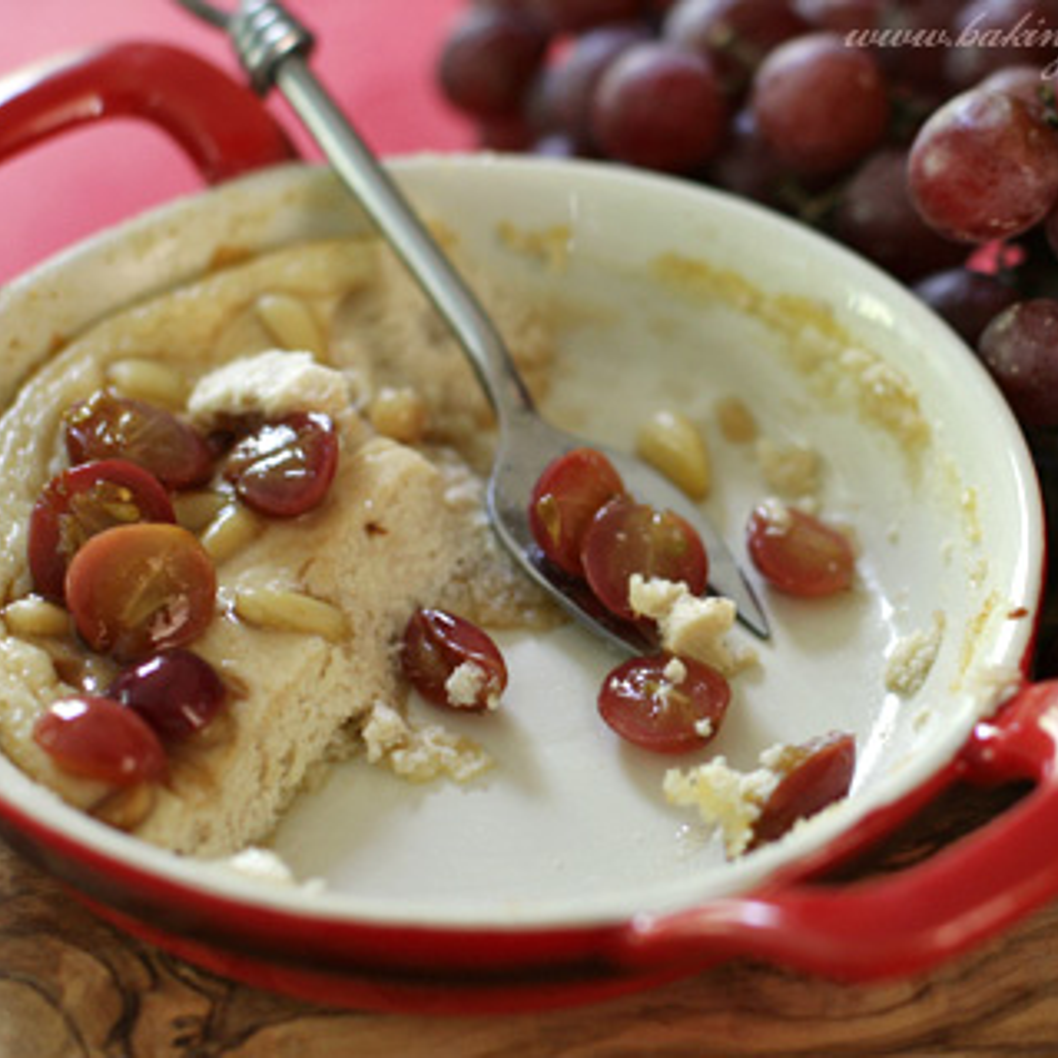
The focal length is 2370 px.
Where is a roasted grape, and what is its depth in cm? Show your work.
Position in the image: (664, 701)
Endpoints: (598, 698), (727, 704)
Apparent size = √((727 - 598)² + (704 - 698)²) = 129 px
Physical size ≈ 1.7 cm
Distance = focal length × physical size / apparent size = 2370 × 1.7 / 129 = 31.2 cm
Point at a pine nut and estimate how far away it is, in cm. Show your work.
Position in the image: (290, 611)
Endpoints: (233, 601), (349, 628)
Apparent size = √((349 - 233)² + (628 - 601)²) = 119 px
Physical size ≈ 1.6 cm
Distance = focal length × physical size / apparent size = 2370 × 1.6 / 119 = 31.9 cm
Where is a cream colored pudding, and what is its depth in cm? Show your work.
Position in the image: (266, 565)
Endpoints: (67, 797), (485, 293)
Apparent size = √((485 - 67)² + (797 - 293)²) = 655 px
Physical size ≈ 9.2 cm
Distance = focal length × physical size / apparent size = 2370 × 9.2 / 655 = 33.3 cm
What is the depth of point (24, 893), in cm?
30.5
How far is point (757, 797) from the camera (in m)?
0.30
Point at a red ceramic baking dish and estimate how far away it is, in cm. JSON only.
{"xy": [558, 771], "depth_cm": 31.9}
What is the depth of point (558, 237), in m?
0.39
